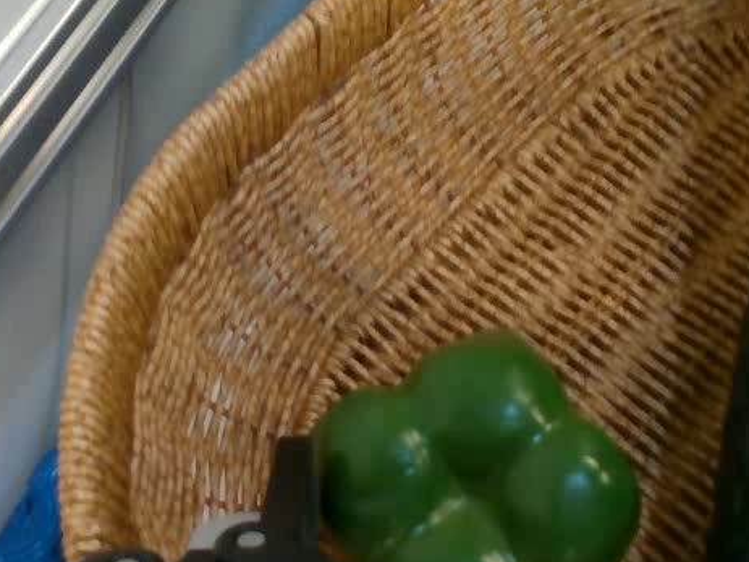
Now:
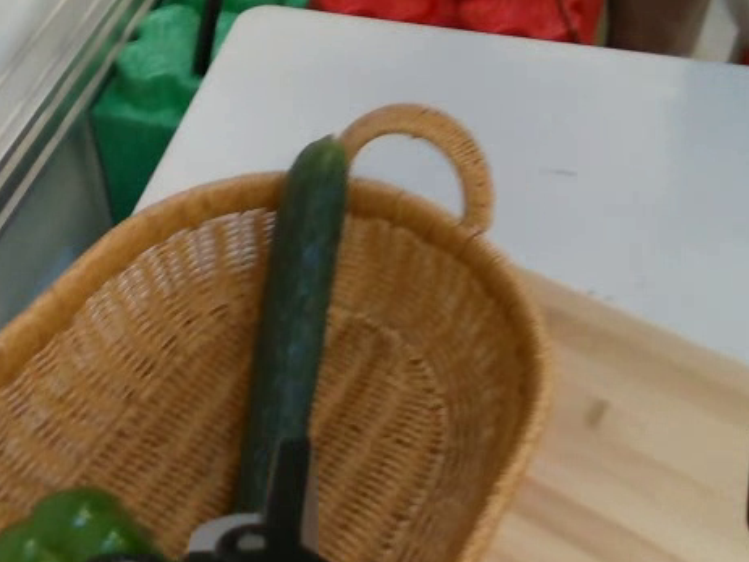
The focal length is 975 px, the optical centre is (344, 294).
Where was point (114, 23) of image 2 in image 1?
out of view
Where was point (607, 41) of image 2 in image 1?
out of view
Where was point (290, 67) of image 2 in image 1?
out of view
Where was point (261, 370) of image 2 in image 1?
out of view
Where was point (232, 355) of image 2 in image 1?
[683, 101]
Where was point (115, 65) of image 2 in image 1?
out of view
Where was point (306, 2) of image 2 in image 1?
out of view
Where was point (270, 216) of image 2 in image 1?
out of view
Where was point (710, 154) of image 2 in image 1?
out of view
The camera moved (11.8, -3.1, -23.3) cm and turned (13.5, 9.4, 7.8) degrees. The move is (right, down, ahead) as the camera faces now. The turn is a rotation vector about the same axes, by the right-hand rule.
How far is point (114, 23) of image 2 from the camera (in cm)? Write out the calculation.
Same point in image 1: out of view, so can't triangulate
Estimated depth ≈ 89.1 cm
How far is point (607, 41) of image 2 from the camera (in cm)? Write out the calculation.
Same point in image 1: out of view, so can't triangulate
Estimated depth ≈ 119.7 cm
